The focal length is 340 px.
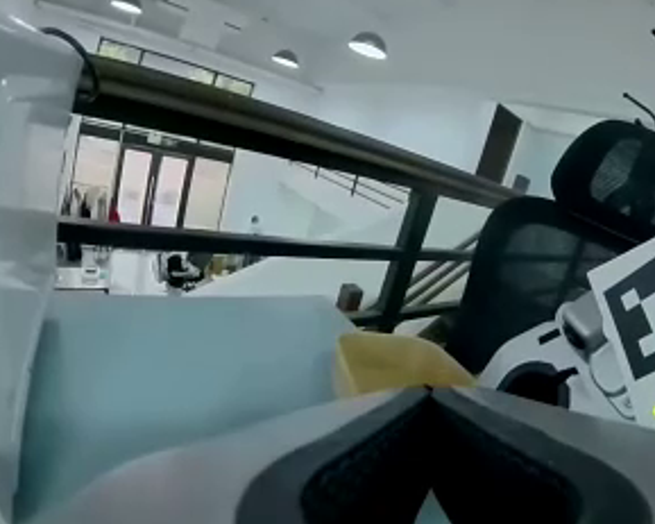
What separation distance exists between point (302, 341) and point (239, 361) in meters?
0.091

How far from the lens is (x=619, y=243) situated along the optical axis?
0.329 metres

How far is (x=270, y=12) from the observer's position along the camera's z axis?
5.514 meters

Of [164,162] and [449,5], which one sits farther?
[164,162]

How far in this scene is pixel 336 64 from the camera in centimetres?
596.8

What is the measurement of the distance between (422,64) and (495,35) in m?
1.261

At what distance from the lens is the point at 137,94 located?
1.355 feet

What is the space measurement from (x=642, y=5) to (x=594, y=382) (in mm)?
4493

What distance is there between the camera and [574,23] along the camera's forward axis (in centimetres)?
265.8

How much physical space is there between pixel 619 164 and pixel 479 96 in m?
4.424

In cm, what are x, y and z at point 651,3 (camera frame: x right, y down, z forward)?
(321.2, -270.7, 189.7)

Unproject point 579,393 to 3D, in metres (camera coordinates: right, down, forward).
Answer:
(0.133, 0.079, 0.152)

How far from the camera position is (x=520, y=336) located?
20.1 cm

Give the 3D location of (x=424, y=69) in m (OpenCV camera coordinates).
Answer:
(1.354, -2.913, 4.516)

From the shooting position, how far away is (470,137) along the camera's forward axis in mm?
4377

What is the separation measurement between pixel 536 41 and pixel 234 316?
455.8 centimetres

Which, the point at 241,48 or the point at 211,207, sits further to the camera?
the point at 211,207

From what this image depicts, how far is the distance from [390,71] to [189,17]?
11.851ft

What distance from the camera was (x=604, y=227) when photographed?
0.344 m

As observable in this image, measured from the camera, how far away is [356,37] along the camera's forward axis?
154.38 inches

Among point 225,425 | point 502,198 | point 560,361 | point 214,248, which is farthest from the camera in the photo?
point 502,198

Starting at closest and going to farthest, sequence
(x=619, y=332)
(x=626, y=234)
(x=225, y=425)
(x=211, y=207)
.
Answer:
1. (x=619, y=332)
2. (x=225, y=425)
3. (x=626, y=234)
4. (x=211, y=207)

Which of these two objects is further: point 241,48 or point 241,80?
point 241,80
